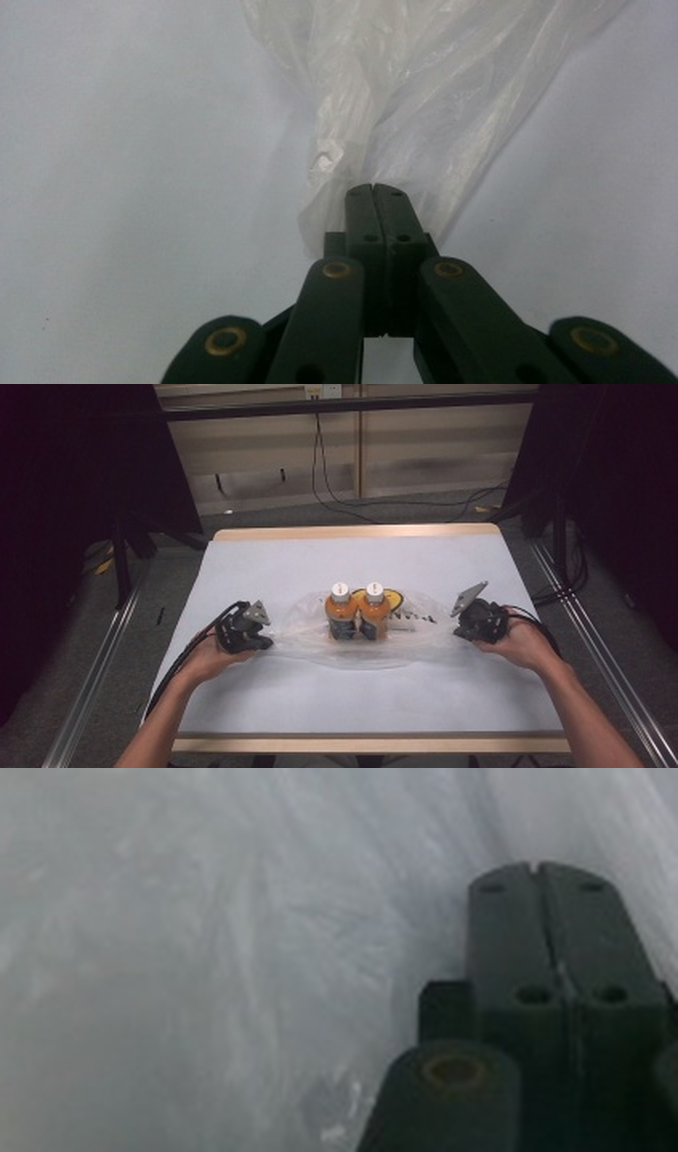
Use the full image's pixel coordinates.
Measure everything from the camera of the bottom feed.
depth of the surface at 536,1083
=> 8.0 centimetres
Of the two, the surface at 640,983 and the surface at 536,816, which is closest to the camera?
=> the surface at 640,983
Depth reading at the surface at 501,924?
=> 9.3 centimetres
